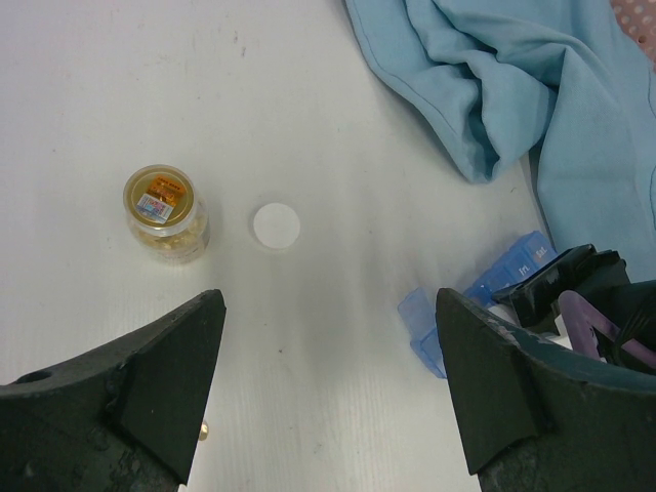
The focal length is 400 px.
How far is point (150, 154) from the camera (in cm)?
32.3
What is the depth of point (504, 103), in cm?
37.6
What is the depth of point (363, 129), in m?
0.379
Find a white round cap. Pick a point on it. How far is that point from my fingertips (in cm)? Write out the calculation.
Where the fingertips would meet: pixel (327, 297), depth ≈ 14.9 cm
White round cap: pixel (278, 224), depth ≈ 33.7 cm
Ahead = object depth - fingertip depth = 33.7 - 14.9 = 18.8 cm
Right of the fingertips ≈ -4.5 cm
Down from the fingertips ≈ -3.6 cm
Straight-line distance = √(ahead² + right² + down²) = √(18.8² + (-4.5)² + (-3.6)²) = 19.7 cm
